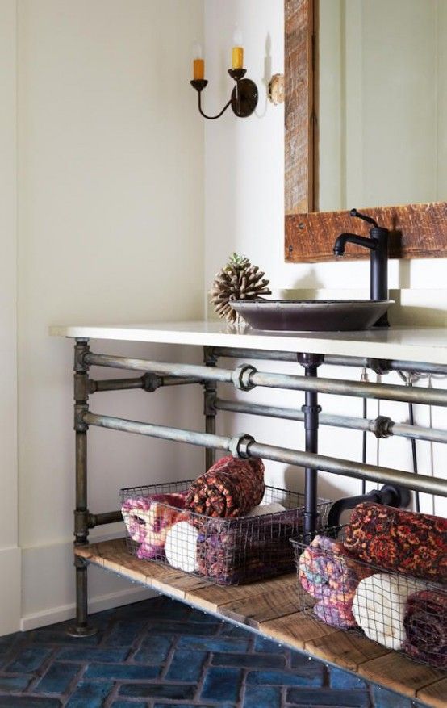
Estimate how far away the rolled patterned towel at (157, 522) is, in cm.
221.9
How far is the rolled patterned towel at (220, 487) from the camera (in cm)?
216.4
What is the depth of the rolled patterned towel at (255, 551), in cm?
206.1
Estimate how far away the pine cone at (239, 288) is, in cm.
226.6
